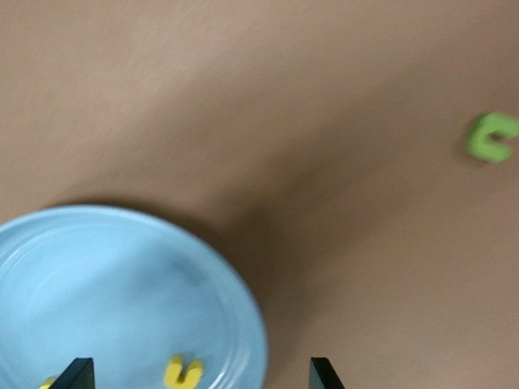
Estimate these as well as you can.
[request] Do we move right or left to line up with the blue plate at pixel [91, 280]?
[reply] Easy: left.
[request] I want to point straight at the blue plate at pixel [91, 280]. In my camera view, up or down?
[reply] The gripper should go up.
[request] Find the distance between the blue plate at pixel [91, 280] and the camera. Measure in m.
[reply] Its depth is about 0.225 m.
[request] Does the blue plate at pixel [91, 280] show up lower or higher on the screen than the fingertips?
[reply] In the camera image, the blue plate at pixel [91, 280] appears higher than the fingertips.
